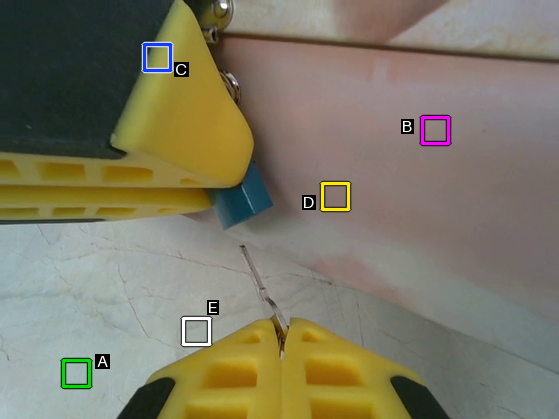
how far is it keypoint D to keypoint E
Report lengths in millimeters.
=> 129 mm
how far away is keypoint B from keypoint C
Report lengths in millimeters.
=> 60 mm
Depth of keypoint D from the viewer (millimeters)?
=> 96 mm
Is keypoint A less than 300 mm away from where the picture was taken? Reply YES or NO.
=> YES
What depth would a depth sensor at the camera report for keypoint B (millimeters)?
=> 75 mm
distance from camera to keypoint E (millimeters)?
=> 187 mm
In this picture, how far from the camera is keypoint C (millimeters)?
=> 65 mm
